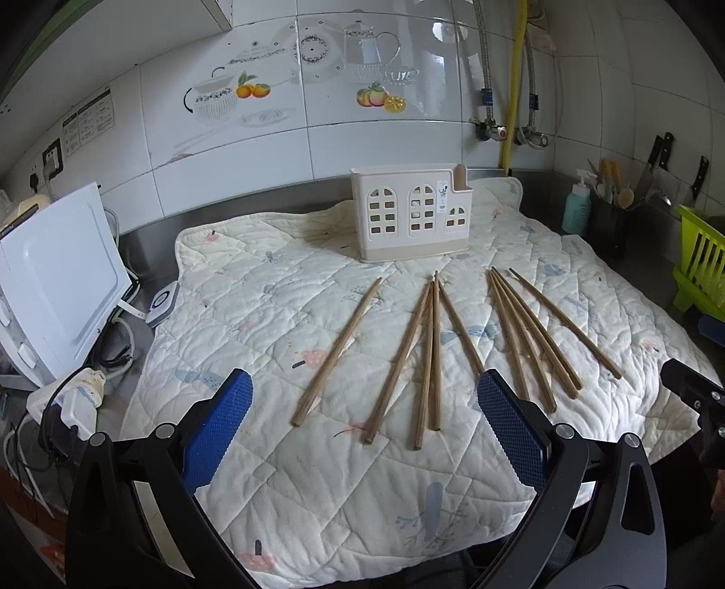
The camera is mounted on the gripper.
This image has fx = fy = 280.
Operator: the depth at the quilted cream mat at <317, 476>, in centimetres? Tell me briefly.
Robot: The distance between the lens and the quilted cream mat at <317, 476> is 17.4 centimetres.
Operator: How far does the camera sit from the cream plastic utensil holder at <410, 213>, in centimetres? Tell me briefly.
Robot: The cream plastic utensil holder at <410, 213> is at a depth of 40.6 centimetres.
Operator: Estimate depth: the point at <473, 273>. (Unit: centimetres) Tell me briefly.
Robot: From where the picture was taken, the point at <473, 273> is about 39.3 centimetres away.
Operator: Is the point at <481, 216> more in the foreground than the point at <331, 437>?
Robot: no
